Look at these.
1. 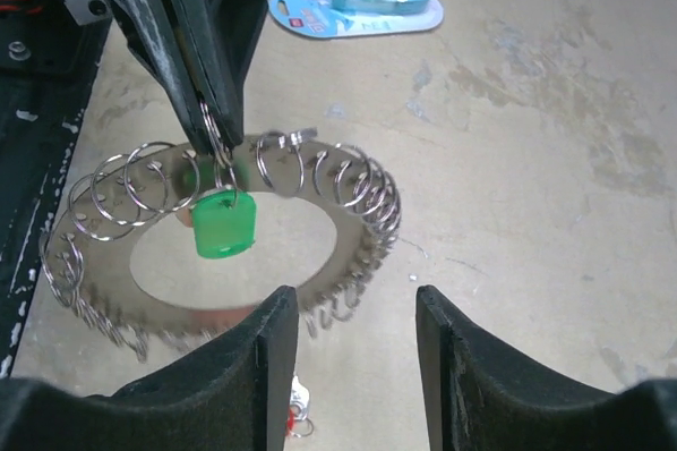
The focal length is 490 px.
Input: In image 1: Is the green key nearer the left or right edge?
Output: Left
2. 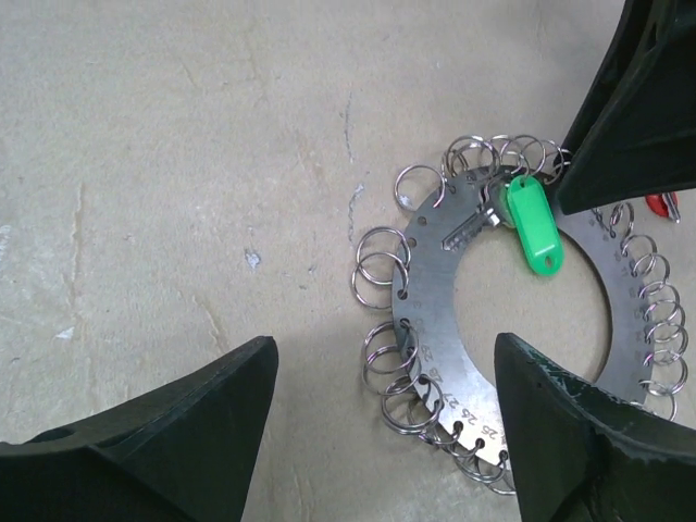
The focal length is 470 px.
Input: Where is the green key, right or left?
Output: Right
